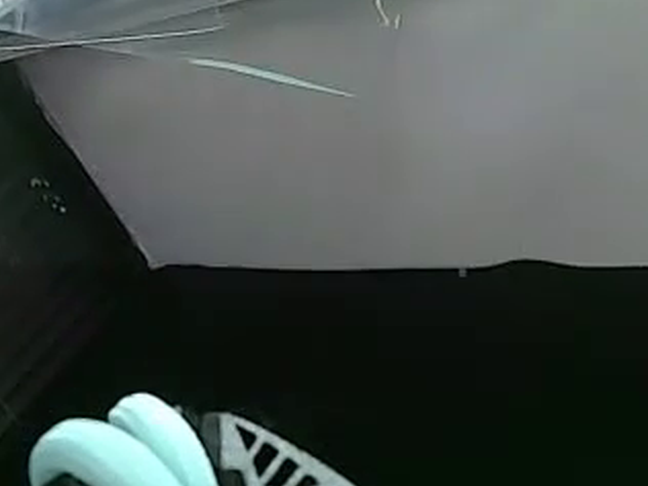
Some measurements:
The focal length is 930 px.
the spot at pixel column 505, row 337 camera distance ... 619 millimetres.
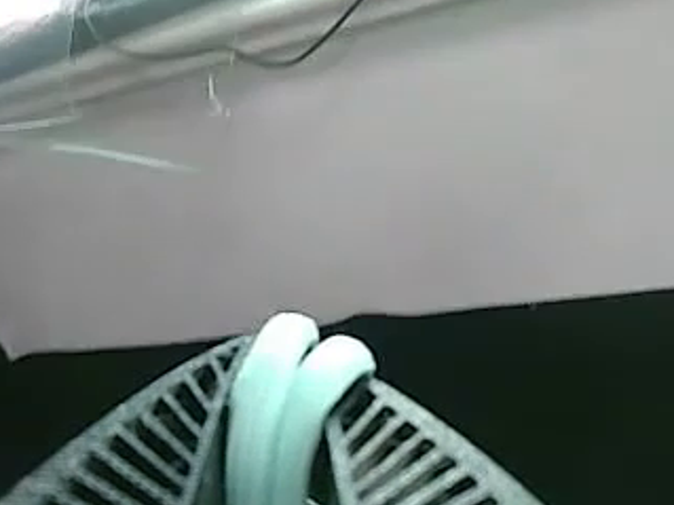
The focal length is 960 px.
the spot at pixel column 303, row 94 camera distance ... 577 millimetres.
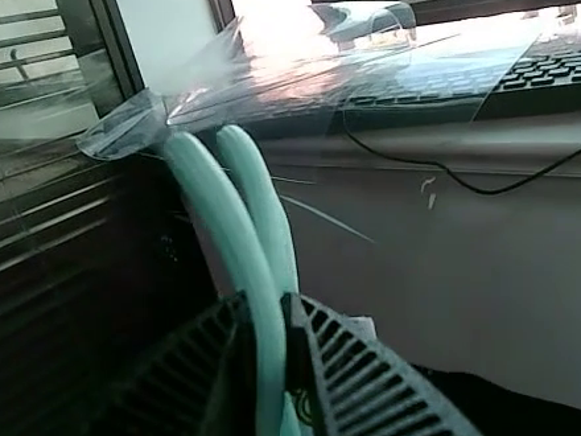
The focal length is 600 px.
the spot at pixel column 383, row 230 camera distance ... 539 millimetres.
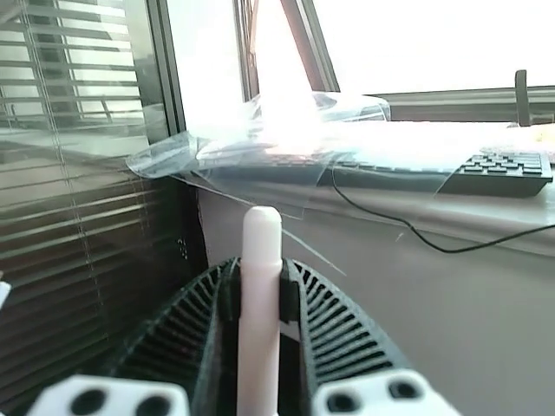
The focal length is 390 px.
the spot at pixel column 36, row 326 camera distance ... 535 millimetres.
